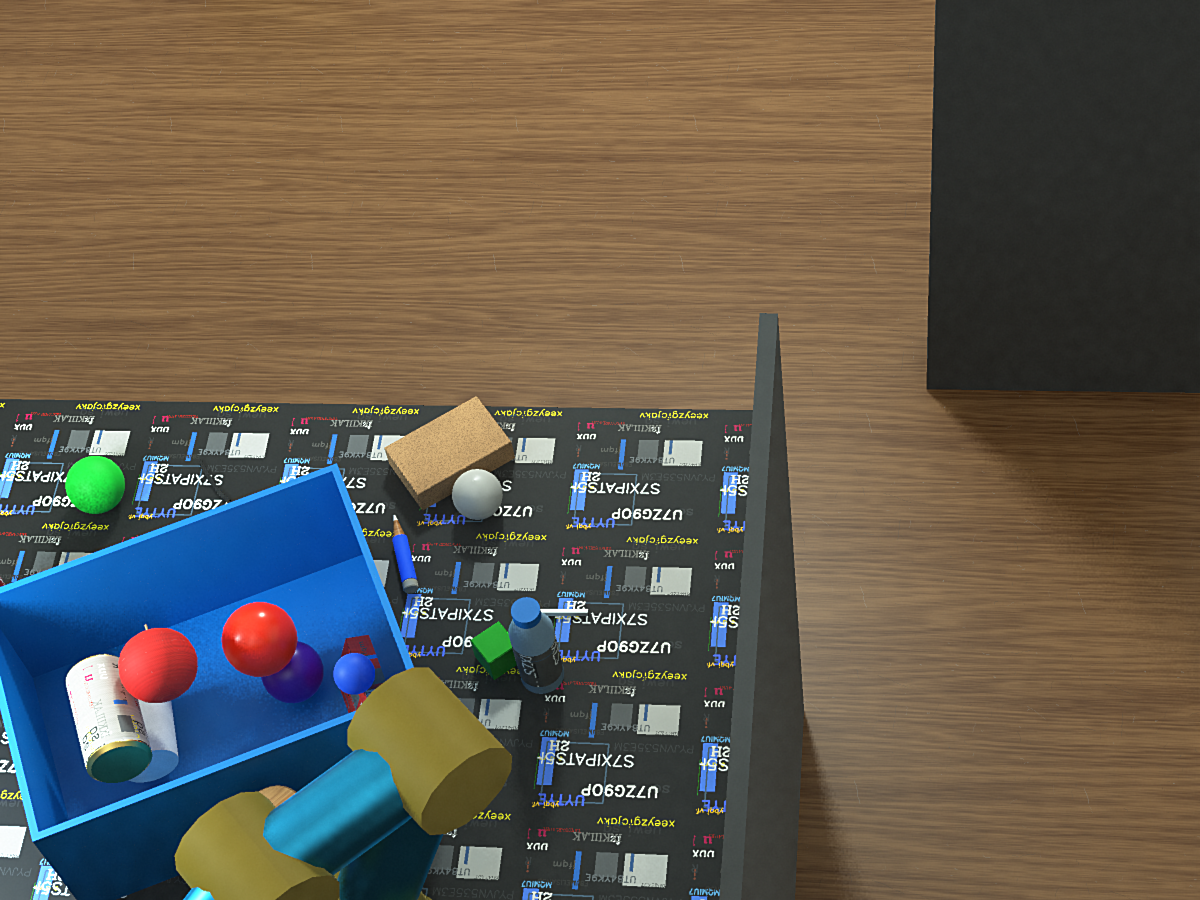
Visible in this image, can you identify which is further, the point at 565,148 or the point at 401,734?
the point at 565,148

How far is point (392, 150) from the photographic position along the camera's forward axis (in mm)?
3838

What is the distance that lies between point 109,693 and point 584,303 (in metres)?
1.535

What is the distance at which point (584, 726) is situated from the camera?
231.0cm

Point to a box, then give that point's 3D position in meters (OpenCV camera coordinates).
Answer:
[448,451], at (-0.172, 0.002, 2.490)

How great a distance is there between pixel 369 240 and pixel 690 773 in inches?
66.34

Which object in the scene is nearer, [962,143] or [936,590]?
[962,143]

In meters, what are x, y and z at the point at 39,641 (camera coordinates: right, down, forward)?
(-0.605, 0.207, 2.368)

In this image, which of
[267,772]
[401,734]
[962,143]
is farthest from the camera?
[962,143]

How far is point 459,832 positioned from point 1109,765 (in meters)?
1.150

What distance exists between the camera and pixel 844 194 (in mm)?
3670

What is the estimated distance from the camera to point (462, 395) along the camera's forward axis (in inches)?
138.42

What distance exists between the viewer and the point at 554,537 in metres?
2.449

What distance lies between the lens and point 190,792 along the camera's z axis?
2147 mm

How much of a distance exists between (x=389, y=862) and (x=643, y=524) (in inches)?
23.28

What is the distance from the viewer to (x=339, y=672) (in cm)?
224.7

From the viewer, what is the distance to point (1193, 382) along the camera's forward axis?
3342 millimetres

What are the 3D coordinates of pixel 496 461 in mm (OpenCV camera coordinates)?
(-118, 13, 2501)
